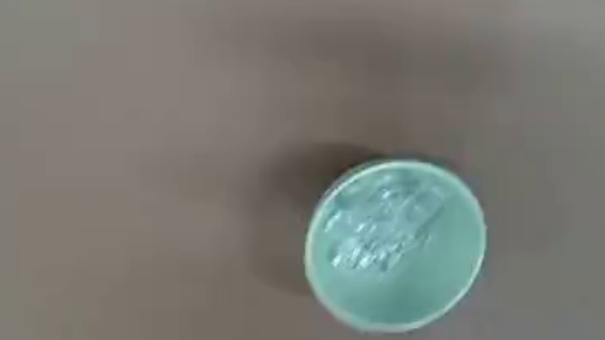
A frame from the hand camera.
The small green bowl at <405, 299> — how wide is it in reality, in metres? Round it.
0.12 metres.
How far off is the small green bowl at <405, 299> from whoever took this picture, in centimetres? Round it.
44 centimetres.
